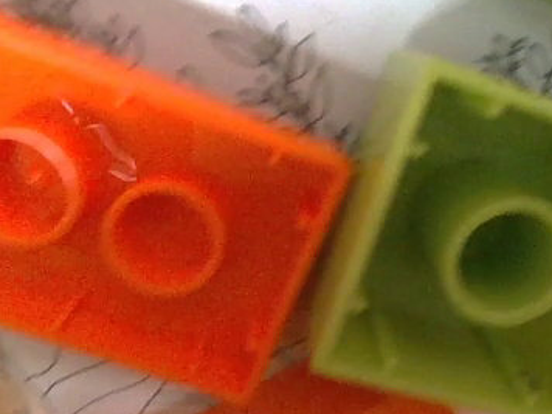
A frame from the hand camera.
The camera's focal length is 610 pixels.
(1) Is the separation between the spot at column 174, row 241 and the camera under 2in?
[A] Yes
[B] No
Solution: [B] No
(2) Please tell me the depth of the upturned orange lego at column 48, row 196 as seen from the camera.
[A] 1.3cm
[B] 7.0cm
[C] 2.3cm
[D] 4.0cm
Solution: [B] 7.0cm
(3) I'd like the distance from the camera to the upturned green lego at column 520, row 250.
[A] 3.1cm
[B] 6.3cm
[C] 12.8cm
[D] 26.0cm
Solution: [B] 6.3cm
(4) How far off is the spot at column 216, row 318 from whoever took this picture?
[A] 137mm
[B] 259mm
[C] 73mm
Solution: [C] 73mm
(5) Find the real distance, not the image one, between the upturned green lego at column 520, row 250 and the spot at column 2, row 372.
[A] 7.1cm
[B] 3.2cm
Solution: [A] 7.1cm
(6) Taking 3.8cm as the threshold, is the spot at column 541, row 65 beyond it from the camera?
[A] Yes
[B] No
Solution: [A] Yes
